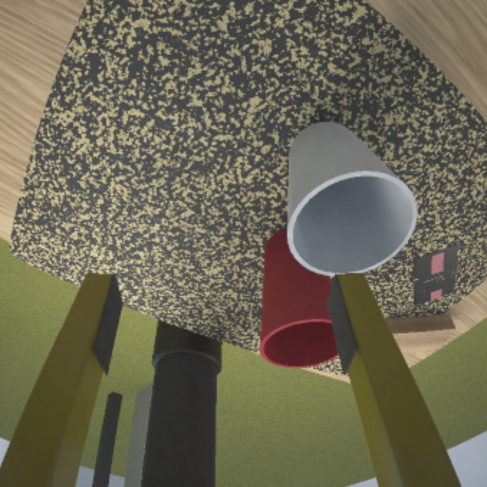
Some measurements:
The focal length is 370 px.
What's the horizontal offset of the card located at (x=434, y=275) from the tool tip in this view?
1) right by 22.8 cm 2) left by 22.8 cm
1
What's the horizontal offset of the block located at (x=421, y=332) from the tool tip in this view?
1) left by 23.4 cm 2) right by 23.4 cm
2
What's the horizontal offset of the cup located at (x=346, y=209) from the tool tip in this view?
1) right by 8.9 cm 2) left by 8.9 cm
1
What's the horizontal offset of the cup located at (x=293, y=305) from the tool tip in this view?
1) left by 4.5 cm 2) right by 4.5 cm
2
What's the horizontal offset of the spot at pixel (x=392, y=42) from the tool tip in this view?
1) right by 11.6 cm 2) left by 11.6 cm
1
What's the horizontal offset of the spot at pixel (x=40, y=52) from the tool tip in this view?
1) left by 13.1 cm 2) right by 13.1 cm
1
